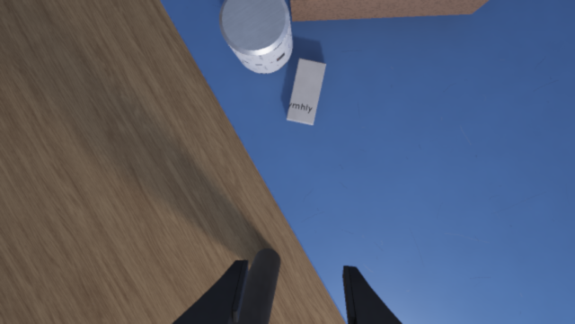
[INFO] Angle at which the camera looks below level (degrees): 87°
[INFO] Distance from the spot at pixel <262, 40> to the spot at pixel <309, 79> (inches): 4.2 in
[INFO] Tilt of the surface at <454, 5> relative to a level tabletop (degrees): 90°
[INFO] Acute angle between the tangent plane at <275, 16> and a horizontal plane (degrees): 0°
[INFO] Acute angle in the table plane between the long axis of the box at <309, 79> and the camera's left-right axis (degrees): 78°
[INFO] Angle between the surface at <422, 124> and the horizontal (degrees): 0°
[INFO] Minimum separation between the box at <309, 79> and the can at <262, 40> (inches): 0.5 in
